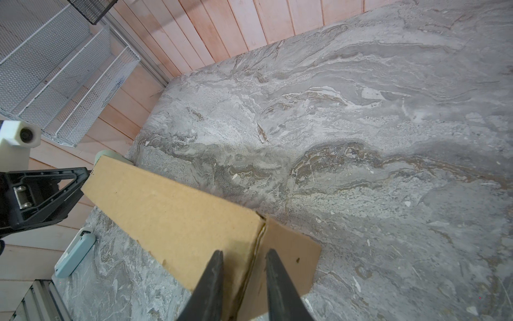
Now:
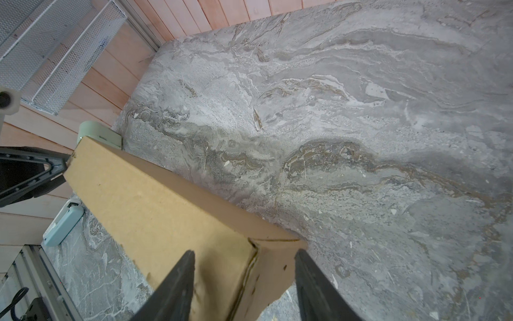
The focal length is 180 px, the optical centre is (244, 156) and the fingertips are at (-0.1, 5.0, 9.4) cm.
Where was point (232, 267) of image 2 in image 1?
[243, 239]
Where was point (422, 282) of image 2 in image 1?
[452, 274]
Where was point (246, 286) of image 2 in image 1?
[257, 257]
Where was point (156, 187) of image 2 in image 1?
[169, 184]
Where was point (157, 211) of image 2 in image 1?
[171, 205]
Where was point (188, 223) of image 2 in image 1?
[199, 209]
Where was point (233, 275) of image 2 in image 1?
[244, 245]
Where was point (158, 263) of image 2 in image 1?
[173, 249]
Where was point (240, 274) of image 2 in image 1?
[250, 243]
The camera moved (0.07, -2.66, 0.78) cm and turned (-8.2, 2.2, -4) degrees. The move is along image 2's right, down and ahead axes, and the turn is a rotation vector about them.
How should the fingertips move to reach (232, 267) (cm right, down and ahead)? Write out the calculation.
Same point in image 1: (243, 239)
Lens distortion: small
Corrected for the turn = (243, 239) rotated by (8.2, -2.2, 4) degrees = (232, 209)
Disparity in y = 209 - 267 = -58 px
Pixels from centre = 209 - 156 = 53 px
Depth = (focal length · move down - pixels from centre · move ahead) / disparity = (180 · (-2.66) - 53 · 0.78) / (-58) = (-478.8 - 41.34) / (-58) = -520.14 / (-58) = 9.0 cm
Right of the camera ≈ -0.6 cm
Down from the camera ≈ 5.2 cm
Offset = (right, down, depth) - fingertips = (-0.6, 5.2, 9.0) - (-0.1, 5.0, 9.4) = (-0.5, 0.2, -0.4) cm
If I closed now, would that point be between the fingertips? yes
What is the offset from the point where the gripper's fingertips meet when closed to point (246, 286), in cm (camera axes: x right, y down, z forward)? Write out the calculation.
Same point in image 1: (257, 257)
Lens distortion: small
Corrected for the turn = (257, 257) rotated by (8.2, -2.2, 4) degrees = (244, 226)
Disparity in y = 226 - 286 = -60 px
Pixels from centre = 226 - 156 = 70 px
Depth = (focal length · move down - pixels from centre · move ahead) / disparity = (180 · (-2.66) - 70 · 0.78) / (-60) = (-478.8 - 54.6) / (-60) = -533.4 / (-60) = 8.9 cm
Right of the camera ≈ 0.1 cm
Down from the camera ≈ 6.0 cm
Offset = (right, down, depth) - fingertips = (0.1, 6.0, 8.9) - (-0.1, 5.0, 9.4) = (0.2, 1.0, -0.5) cm
If I closed now, would that point be between the fingertips? yes
